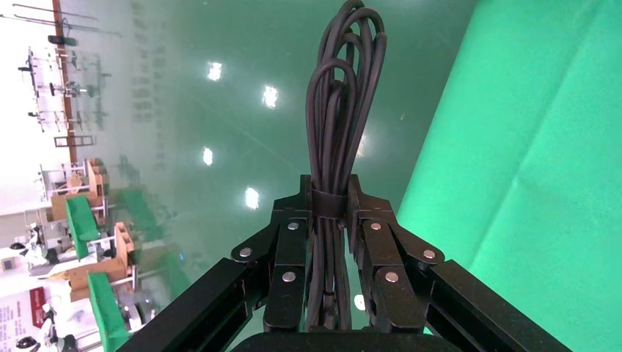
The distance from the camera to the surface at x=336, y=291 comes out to 6 inches.
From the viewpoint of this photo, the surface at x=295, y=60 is 23 inches away.
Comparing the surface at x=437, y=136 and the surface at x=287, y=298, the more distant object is the surface at x=437, y=136.
